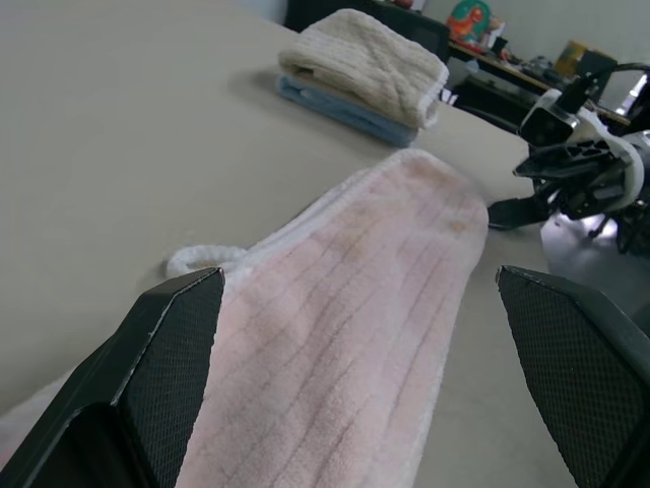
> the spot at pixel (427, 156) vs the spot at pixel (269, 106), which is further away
spot at pixel (269, 106)
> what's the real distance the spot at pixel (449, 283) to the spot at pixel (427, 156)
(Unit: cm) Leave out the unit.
14.4
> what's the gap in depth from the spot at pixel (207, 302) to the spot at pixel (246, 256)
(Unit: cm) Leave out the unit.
11.0
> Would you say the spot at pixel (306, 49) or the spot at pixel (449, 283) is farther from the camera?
spot at pixel (306, 49)
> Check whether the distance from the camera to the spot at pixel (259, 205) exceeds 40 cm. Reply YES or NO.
NO
